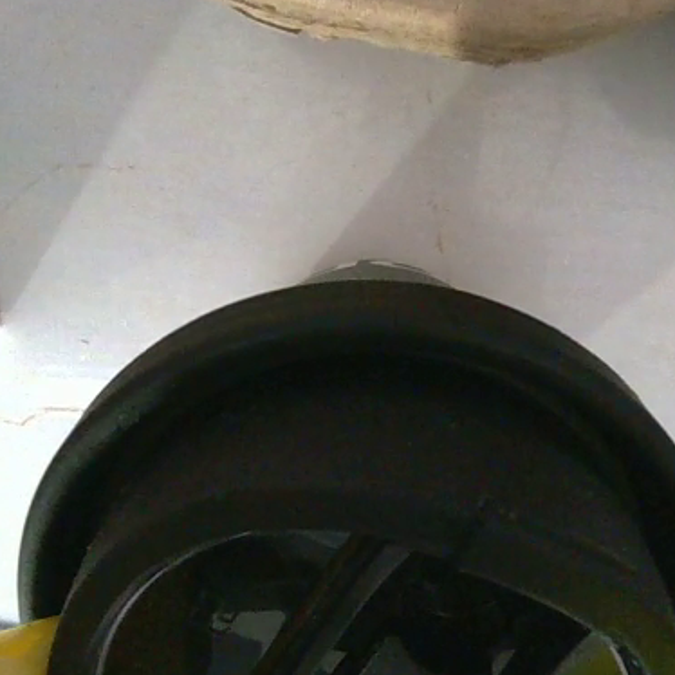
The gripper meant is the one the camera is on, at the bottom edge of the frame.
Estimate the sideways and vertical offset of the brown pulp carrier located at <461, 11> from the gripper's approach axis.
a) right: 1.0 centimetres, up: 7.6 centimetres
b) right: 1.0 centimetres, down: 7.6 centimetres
a
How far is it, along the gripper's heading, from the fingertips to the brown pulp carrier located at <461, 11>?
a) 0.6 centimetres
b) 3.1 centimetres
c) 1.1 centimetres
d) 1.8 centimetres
b
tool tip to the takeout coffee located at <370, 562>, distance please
1.8 centimetres.
